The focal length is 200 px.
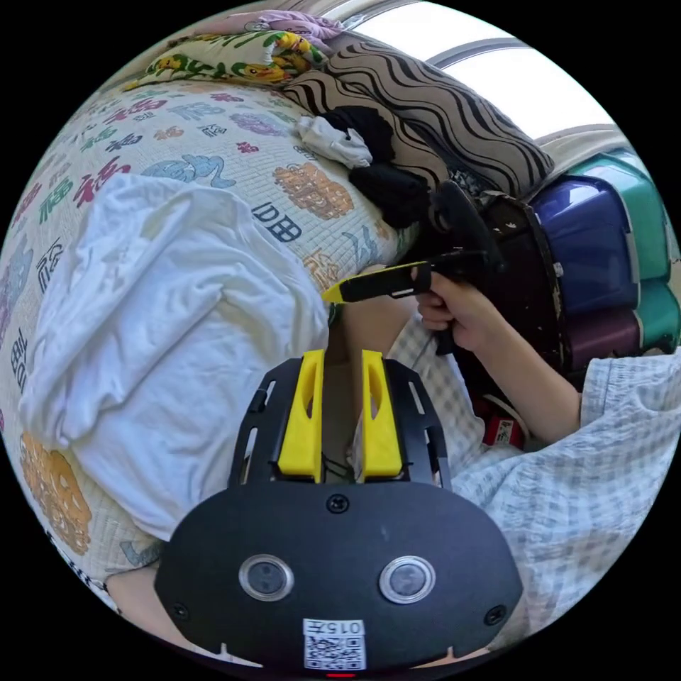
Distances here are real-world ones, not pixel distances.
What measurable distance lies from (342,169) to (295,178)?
0.869ft

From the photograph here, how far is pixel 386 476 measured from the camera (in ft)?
0.20

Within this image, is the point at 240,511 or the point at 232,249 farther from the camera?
the point at 232,249

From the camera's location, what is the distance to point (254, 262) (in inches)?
11.02

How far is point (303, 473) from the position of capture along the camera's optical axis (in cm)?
6.1

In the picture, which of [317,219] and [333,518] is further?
[317,219]

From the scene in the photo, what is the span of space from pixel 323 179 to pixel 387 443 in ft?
2.14

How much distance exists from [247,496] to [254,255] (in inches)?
13.24

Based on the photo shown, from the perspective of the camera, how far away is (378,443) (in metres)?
0.07

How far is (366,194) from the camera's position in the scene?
21.96 inches

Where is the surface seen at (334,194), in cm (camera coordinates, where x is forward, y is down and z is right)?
(46.1, -43.5, -2.8)

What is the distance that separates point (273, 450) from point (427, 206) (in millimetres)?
969

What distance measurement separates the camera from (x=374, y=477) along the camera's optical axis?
0.200 feet

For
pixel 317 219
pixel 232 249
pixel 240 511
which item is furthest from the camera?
pixel 317 219

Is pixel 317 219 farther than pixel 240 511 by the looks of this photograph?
Yes

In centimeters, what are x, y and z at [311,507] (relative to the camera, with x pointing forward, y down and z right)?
(4.5, 4.4, -0.9)

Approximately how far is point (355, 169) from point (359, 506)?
80.2 centimetres

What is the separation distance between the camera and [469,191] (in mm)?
666

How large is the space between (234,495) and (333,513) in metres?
0.03

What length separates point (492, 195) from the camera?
0.61 m

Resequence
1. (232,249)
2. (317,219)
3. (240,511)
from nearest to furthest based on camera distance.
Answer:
1. (240,511)
2. (232,249)
3. (317,219)

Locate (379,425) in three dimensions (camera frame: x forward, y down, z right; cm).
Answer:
(7.6, 3.1, 1.4)

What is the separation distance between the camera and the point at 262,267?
0.929 feet
